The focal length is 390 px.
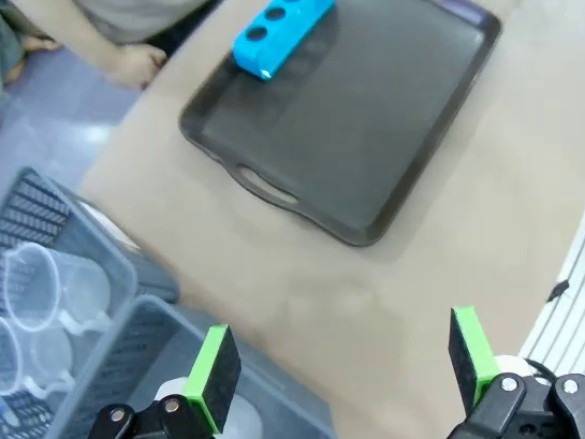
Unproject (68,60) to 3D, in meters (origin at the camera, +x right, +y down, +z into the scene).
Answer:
(-1.218, -0.852, 1.743)

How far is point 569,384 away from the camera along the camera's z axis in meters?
0.077

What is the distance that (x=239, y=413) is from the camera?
0.394m

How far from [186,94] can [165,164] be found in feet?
0.336

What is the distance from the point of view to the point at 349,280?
43.2 cm

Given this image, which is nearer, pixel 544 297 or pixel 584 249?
pixel 544 297

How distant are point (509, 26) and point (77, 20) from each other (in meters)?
0.664

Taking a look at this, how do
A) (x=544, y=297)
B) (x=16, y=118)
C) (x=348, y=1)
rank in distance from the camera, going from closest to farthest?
(x=544, y=297)
(x=348, y=1)
(x=16, y=118)

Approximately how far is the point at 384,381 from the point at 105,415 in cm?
37.5

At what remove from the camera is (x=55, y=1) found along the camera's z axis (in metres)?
0.445

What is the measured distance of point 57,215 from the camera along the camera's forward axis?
46.1cm

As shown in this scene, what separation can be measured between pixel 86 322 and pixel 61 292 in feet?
0.157

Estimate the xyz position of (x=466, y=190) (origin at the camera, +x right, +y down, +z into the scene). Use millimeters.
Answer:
(207, -35, 434)

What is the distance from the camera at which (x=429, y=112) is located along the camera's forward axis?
453mm

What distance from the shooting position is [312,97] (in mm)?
475

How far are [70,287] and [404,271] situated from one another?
370mm

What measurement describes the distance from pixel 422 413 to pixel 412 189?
25.7 cm

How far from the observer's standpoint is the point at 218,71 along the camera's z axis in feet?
1.547

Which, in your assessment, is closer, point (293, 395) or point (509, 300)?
point (293, 395)

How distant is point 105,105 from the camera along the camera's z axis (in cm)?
163.3

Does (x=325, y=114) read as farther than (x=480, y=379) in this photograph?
Yes

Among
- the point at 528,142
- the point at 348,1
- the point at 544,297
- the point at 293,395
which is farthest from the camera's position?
the point at 348,1

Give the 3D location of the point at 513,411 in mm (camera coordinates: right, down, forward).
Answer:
(52, 46, 74)
